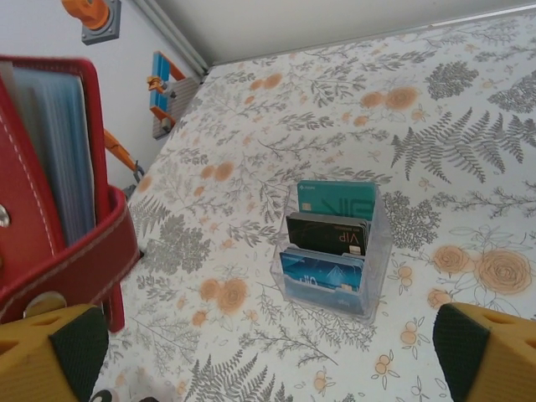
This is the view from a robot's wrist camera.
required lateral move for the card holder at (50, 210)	left
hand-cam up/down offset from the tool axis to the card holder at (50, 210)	2.5 centimeters up
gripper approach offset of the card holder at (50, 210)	1.9 centimeters
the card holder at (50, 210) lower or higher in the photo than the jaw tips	higher
